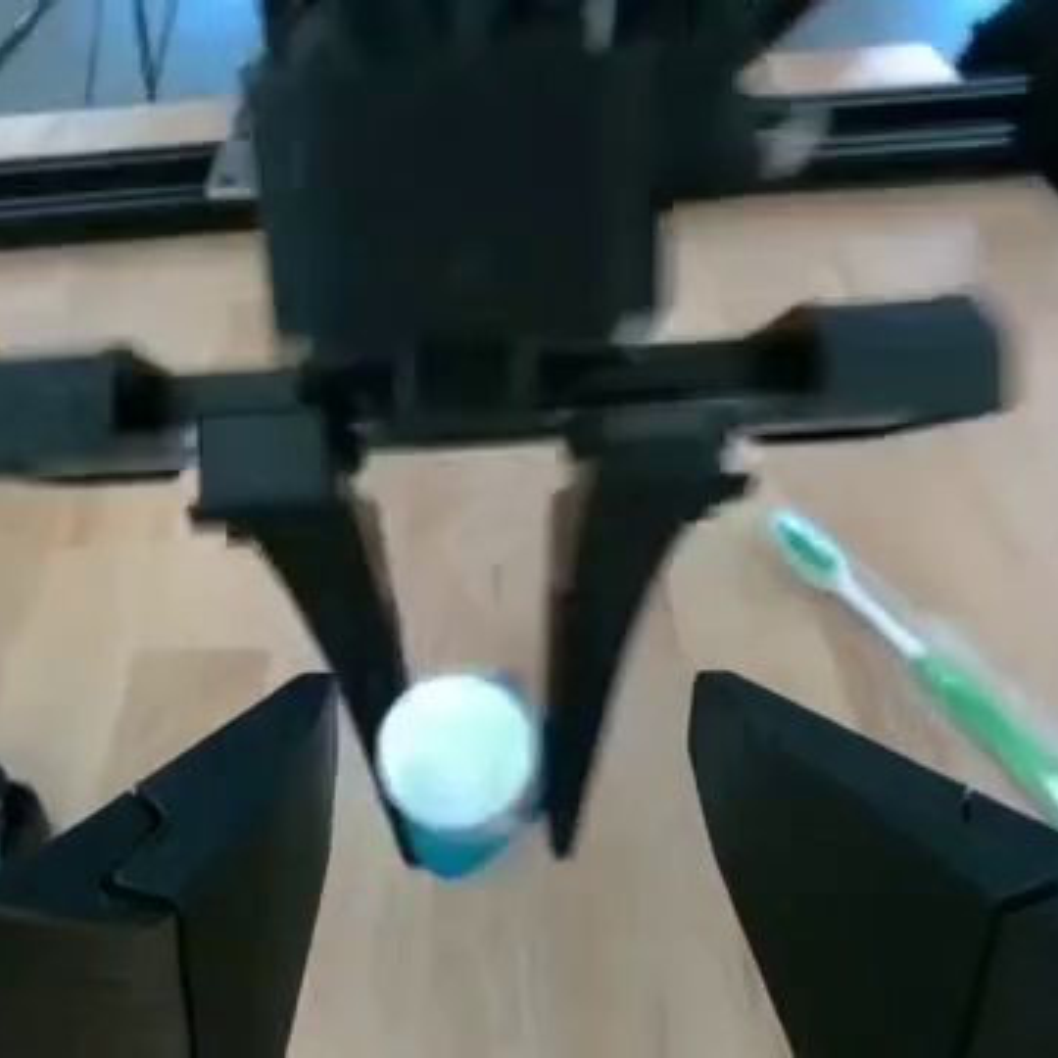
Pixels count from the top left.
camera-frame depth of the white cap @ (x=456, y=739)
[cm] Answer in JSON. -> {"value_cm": 12.7}
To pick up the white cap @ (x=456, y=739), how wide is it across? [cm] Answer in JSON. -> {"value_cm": 2.2}
